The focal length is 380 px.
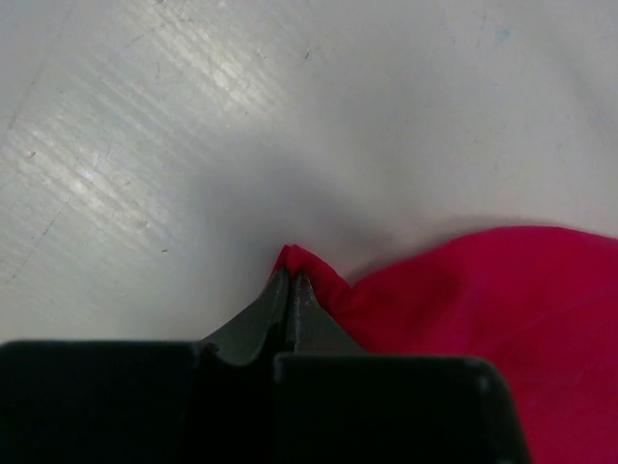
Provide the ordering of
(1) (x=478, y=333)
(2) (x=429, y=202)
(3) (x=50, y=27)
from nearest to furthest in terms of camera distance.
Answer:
(3) (x=50, y=27) → (2) (x=429, y=202) → (1) (x=478, y=333)

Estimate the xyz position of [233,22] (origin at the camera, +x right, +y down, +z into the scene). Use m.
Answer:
(-0.026, -0.073, 0.130)

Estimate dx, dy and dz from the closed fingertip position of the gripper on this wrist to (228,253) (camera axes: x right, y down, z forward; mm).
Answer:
(-25, -10, -1)

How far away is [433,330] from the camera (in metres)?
0.172

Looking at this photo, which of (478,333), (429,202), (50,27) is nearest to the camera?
(50,27)

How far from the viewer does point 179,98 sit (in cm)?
13.2

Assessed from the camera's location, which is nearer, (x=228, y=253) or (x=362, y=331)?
(x=228, y=253)

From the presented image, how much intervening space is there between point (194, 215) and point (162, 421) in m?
0.118

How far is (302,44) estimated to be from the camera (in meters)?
0.136

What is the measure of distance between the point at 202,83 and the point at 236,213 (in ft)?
0.156

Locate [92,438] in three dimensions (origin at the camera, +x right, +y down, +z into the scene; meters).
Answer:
(-0.017, 0.016, 0.029)

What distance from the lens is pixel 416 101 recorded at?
14.9 centimetres

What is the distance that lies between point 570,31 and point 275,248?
0.495 feet

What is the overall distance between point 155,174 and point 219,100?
1.39 inches

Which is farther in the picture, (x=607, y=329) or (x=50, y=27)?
(x=607, y=329)

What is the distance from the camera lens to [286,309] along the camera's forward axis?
0.105m

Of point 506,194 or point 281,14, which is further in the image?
point 506,194

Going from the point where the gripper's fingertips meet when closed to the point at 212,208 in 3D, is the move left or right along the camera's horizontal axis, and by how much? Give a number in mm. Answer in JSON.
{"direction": "left", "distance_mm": 30}

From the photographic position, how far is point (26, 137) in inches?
4.95

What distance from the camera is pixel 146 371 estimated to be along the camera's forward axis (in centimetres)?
3.2

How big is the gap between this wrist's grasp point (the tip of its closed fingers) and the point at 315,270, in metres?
0.011

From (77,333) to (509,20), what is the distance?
0.208 metres

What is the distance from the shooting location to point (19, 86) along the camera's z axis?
122 millimetres

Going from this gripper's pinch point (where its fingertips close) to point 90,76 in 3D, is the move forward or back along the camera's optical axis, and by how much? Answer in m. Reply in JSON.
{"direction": "back", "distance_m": 0.024}

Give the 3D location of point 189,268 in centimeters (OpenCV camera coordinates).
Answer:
(-4.6, 1.3, 14.6)

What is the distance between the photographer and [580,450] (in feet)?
0.686
